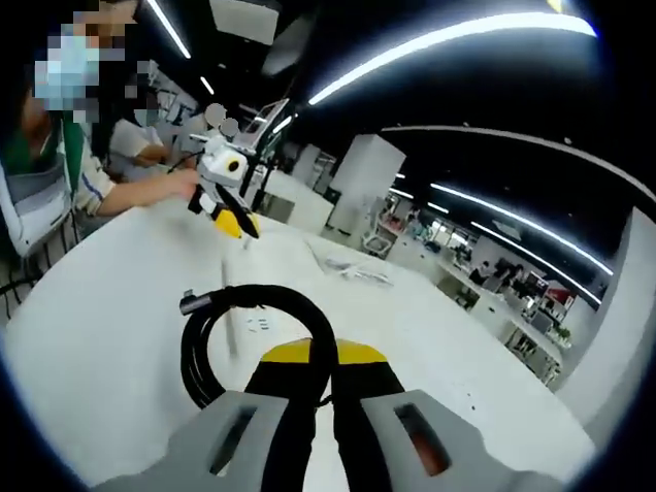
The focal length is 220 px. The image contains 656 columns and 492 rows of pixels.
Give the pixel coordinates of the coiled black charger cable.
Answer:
(241, 334)

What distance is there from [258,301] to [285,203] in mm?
2155

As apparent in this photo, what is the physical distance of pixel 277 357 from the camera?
3.42 inches

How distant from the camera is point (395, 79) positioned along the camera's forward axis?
7.614ft

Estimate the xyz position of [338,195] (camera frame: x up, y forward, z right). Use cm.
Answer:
(107.8, 457.7, 23.1)

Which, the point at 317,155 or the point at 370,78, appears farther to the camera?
the point at 317,155

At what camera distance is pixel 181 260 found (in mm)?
284

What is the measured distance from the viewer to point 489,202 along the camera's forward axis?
363.1 centimetres

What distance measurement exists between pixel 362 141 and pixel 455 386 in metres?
5.01

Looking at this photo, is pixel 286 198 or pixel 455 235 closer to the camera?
pixel 286 198

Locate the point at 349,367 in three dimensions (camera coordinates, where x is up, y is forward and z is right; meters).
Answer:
(-0.051, 0.081, 0.009)

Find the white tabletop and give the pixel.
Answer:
[92, 339]

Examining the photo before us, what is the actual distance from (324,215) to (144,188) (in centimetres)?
199.2

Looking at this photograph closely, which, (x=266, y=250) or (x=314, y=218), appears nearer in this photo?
(x=266, y=250)

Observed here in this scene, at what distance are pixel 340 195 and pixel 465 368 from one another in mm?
4406

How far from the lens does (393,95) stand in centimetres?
273.4

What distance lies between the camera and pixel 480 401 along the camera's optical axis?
0.833 feet

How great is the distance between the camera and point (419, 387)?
25.9 centimetres

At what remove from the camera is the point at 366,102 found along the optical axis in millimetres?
3403
